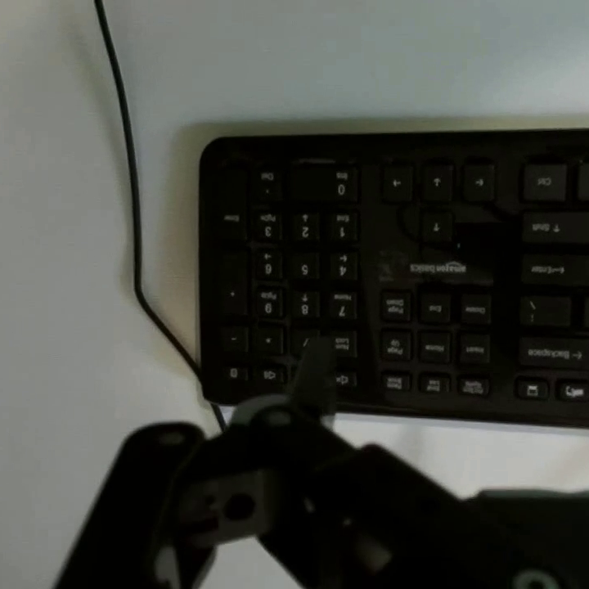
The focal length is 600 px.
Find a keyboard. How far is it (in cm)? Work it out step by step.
Position in the image: (496, 258)
Edges: (549, 130), (549, 424)
Span in the image = 424 - 130 = 294 px
Real span ≈ 13.6 cm
Distance from the camera = focal length · real span / span in the image = 600 · 13.6 / 294 = 27.8 cm
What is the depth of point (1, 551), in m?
0.390
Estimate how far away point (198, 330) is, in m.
0.334
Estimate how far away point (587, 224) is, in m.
0.269
